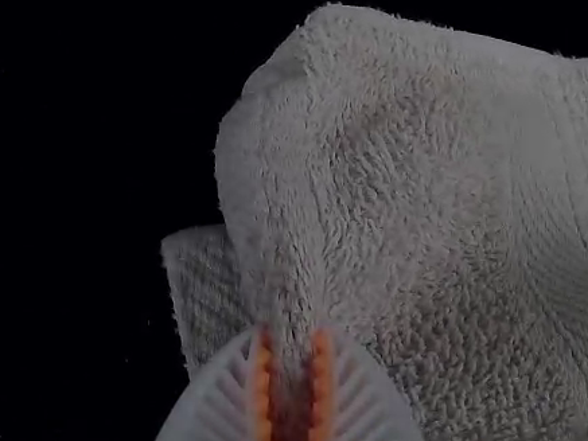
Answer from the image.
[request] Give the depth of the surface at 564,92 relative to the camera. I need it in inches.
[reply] 6.4 in.
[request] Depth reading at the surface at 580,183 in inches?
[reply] 6.3 in.
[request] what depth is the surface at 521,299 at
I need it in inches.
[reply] 6.3 in.
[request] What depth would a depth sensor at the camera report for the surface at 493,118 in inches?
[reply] 6.3 in.
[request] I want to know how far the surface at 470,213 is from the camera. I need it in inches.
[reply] 6.3 in.
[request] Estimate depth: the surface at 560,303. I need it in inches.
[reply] 6.3 in.
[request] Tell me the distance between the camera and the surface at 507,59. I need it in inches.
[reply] 6.4 in.
